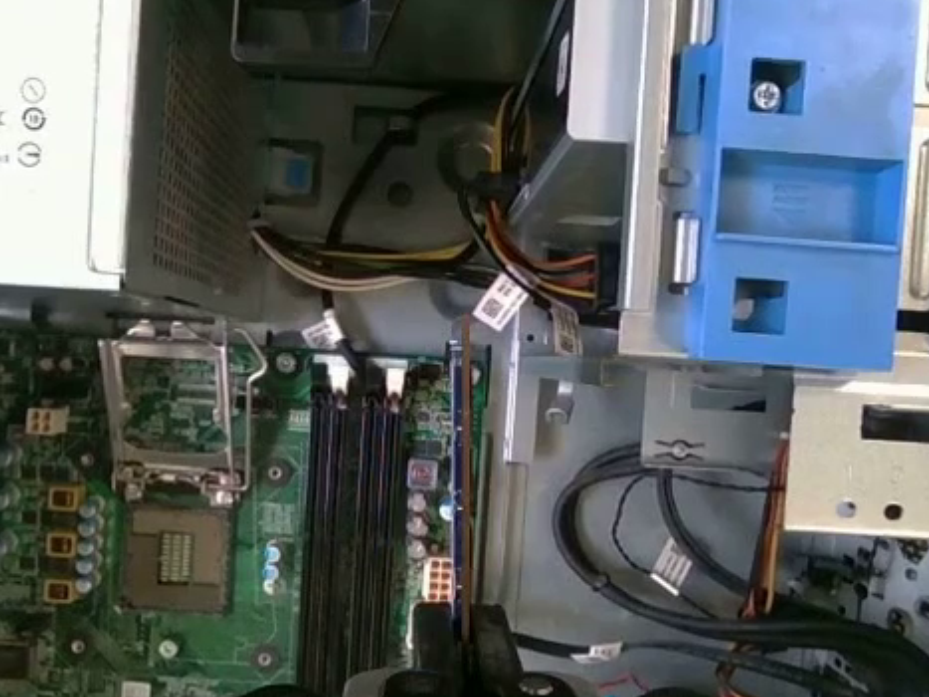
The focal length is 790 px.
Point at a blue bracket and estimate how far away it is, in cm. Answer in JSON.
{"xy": [796, 96], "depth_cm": 15.6}
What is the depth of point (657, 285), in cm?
16.2
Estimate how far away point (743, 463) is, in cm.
26.8
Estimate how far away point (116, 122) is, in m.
0.166
